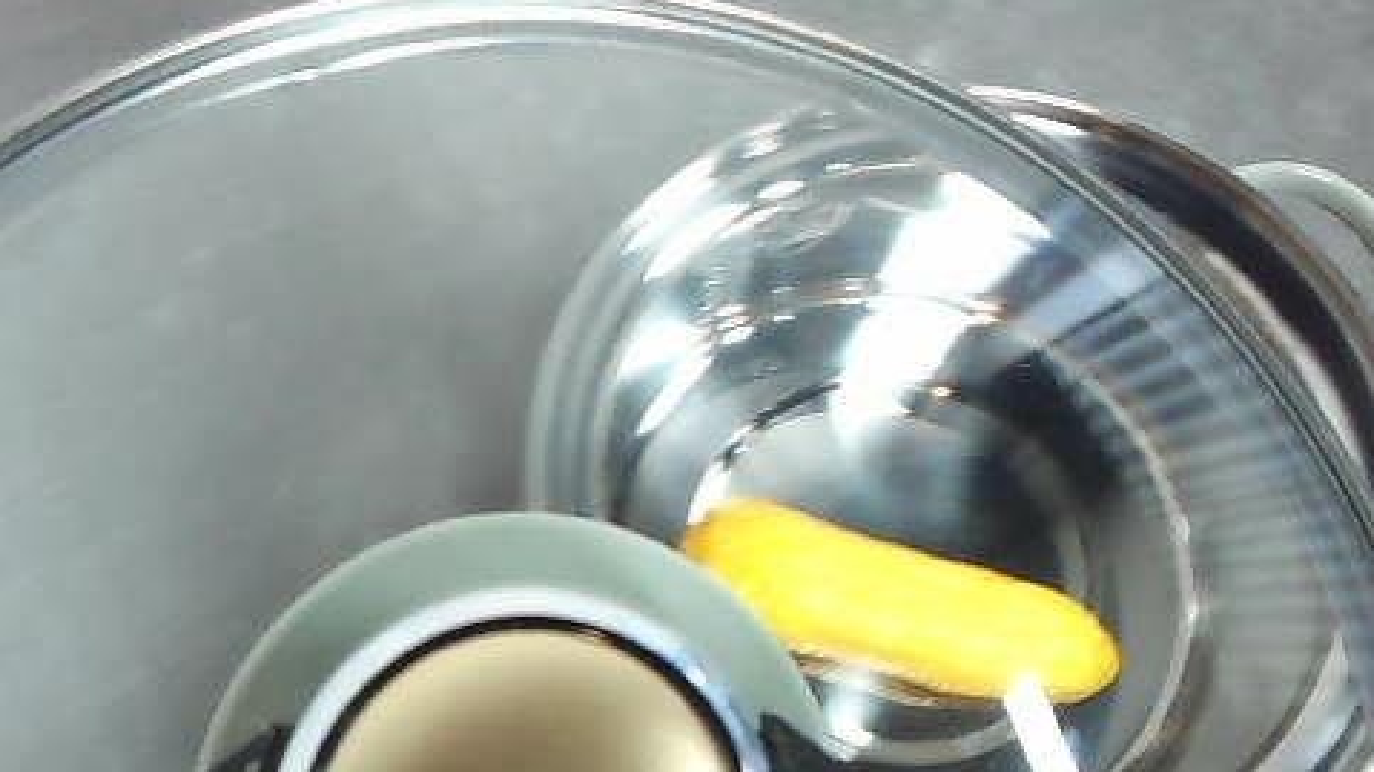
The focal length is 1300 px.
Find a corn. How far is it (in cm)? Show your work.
Position in the image: (945, 627)
Edges: (684, 547), (1108, 679)
Apparent size = sqrt((1108 - 684)**2 + (679 - 547)**2) = 444 px
Physical size ~ 13.2 cm
Depth = focal length * physical size / apparent size = 1300 * 13.2 / 444 = 38.6 cm
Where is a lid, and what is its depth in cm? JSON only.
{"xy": [205, 340], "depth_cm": 52.3}
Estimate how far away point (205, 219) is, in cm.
54.2
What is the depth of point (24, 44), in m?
0.573
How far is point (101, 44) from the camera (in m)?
0.572
